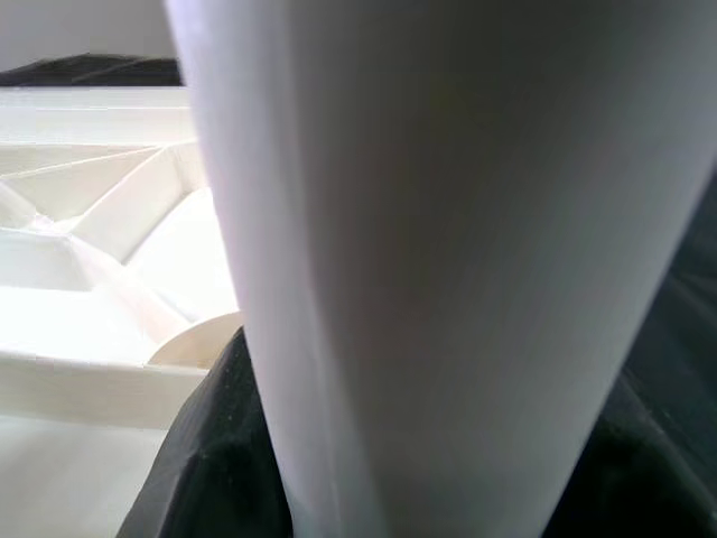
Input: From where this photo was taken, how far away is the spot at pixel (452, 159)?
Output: 43 millimetres
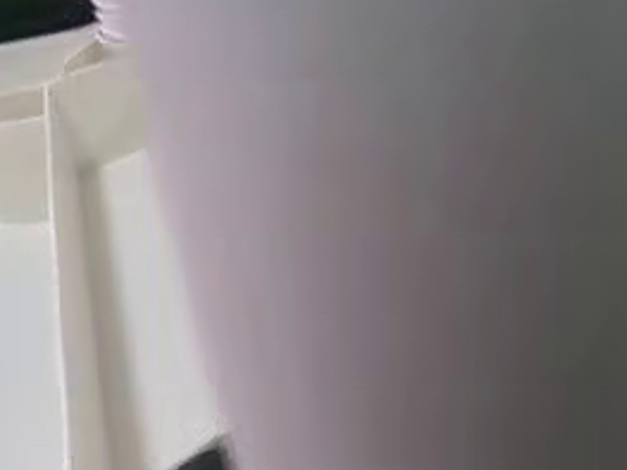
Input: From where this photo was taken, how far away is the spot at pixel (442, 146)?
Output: 46 millimetres
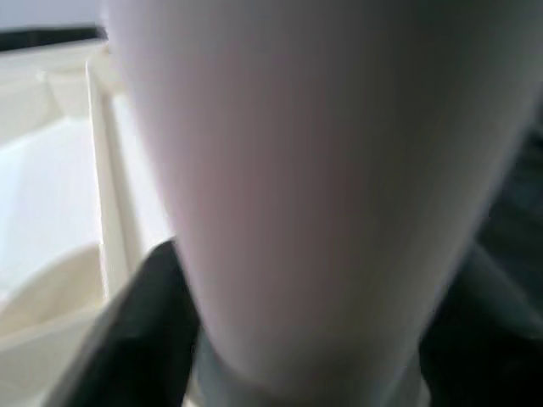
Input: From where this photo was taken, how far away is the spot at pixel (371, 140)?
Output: 43 millimetres
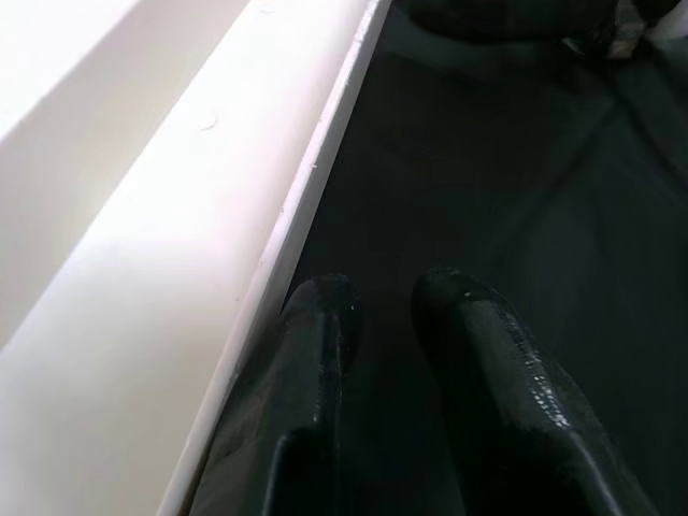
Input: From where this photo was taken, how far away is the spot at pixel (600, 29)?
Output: 183 millimetres
